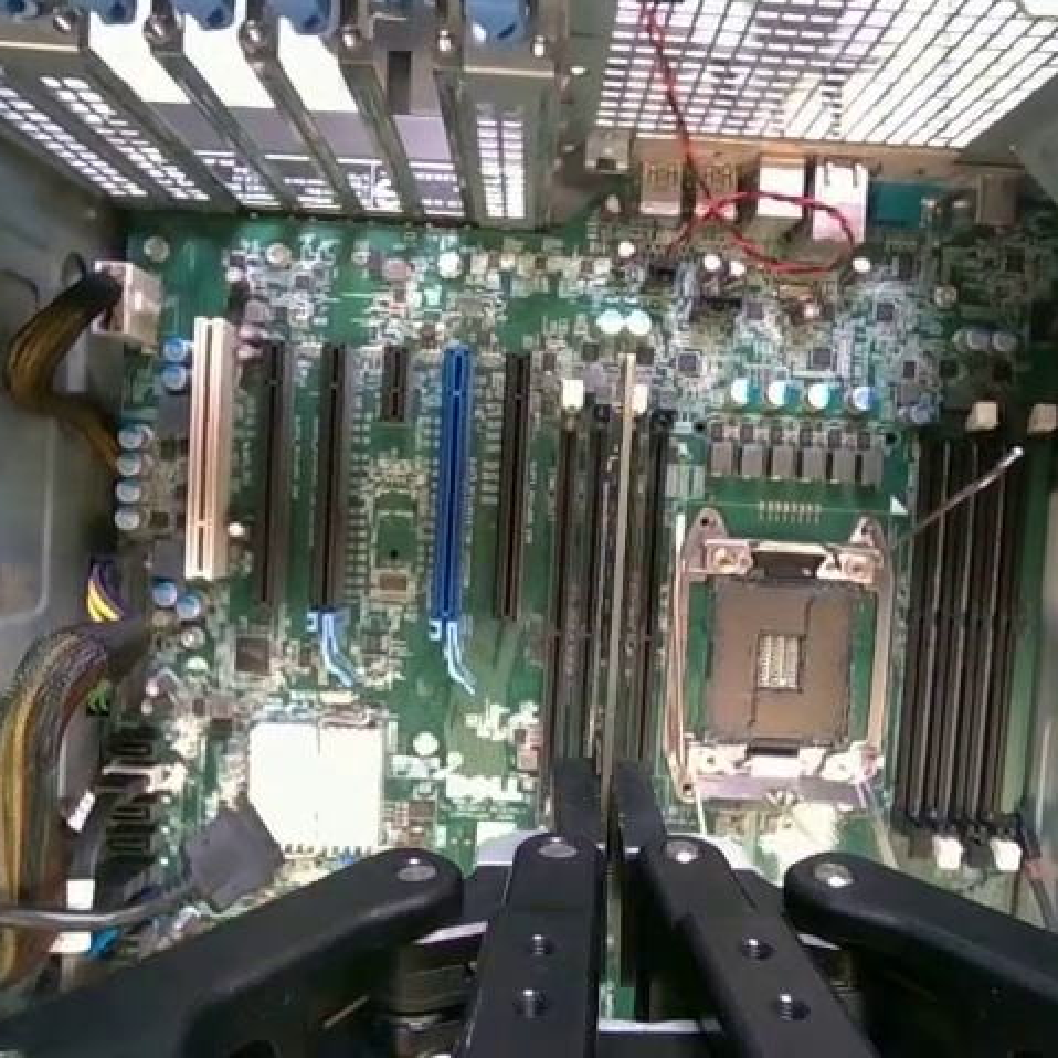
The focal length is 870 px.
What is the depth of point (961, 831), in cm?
29.8
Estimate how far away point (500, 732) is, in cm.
30.0
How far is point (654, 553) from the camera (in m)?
0.29
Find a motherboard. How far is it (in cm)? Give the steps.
Pixel: (489, 504)
Edges: (115, 525), (1040, 545)
Span in pixels = √((1040 − 115)² + (545 − 525)²) = 925 px
Actual span ≈ 31.6 cm
Depth = focal length × actual span ÷ span in pixels = 870 × 31.6 ÷ 925 = 29.7 cm
